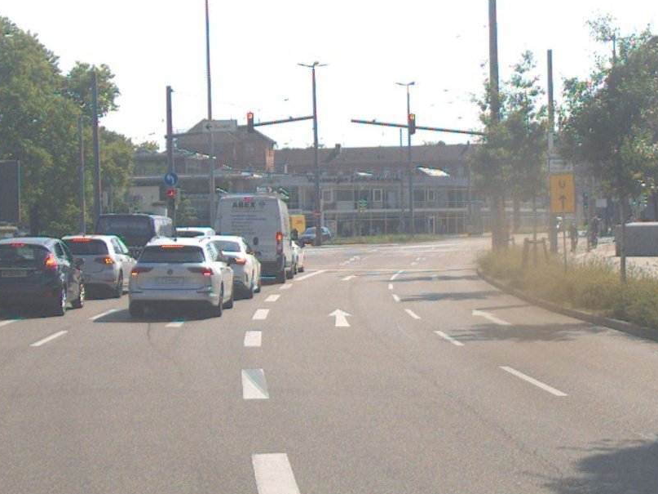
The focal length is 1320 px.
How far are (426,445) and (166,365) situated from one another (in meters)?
6.75

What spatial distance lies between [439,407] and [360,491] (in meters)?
3.93

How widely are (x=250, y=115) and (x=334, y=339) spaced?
3650 cm

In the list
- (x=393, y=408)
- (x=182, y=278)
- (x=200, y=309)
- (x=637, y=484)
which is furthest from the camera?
(x=200, y=309)

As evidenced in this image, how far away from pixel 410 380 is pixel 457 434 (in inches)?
148

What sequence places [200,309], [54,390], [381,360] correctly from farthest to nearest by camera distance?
[200,309] → [381,360] → [54,390]

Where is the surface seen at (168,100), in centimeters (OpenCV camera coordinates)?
(-676, -590, 5575)

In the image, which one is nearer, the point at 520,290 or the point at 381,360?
the point at 381,360

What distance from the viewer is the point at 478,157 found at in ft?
153

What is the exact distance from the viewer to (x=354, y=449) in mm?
9586

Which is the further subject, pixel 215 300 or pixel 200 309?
pixel 200 309

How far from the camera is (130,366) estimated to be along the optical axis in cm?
1578

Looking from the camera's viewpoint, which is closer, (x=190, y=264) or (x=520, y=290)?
(x=190, y=264)

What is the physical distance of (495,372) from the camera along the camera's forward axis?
14.8 meters

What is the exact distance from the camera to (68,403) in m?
12.0

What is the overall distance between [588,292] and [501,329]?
16.0 feet

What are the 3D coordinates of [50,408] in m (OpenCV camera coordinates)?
(-2.49, 1.37, 11.89)

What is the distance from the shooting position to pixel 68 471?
8.71 m

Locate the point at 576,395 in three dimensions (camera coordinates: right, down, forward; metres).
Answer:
(2.40, 1.37, 12.72)

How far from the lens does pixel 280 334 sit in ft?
67.0

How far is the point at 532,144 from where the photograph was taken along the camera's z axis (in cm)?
3628

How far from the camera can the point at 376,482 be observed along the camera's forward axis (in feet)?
27.4

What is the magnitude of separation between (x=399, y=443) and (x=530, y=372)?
5.20 metres
